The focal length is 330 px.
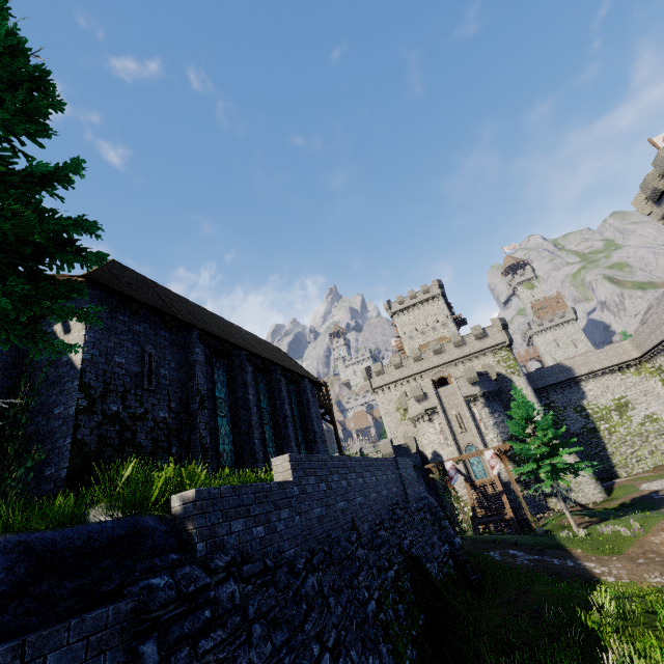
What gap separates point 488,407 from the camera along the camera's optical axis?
1597 inches

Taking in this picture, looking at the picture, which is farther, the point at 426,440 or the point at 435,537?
the point at 426,440

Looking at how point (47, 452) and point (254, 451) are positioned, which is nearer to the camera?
point (47, 452)

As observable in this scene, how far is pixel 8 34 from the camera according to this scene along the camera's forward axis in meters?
5.31

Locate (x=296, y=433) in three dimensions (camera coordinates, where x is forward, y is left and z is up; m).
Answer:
(17.53, 1.89, -5.34)

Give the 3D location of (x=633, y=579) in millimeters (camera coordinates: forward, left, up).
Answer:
(15922, -14454, -11867)

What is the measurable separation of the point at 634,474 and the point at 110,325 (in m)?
55.8

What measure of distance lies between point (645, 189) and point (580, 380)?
2901cm

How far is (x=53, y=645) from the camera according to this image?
3123 mm

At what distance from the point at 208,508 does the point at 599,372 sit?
56.5m

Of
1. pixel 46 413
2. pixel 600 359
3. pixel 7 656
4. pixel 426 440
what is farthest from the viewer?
pixel 600 359

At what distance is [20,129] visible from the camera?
17.0 ft

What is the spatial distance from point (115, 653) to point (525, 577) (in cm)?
1952

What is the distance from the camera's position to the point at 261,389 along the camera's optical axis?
16.7 m

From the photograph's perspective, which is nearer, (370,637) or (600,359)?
(370,637)

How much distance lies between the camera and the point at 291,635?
5.58 meters

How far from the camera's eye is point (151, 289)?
13383 millimetres

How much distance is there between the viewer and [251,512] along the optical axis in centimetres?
615

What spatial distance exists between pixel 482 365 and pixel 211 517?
43727 mm

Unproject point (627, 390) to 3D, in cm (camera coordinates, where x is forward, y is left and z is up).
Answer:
(4447, -3954, -785)

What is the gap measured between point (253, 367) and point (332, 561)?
10.0 metres

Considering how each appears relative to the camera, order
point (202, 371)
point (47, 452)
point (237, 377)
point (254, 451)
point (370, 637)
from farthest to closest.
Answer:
point (237, 377)
point (254, 451)
point (202, 371)
point (47, 452)
point (370, 637)

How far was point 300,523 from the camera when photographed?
7383 millimetres
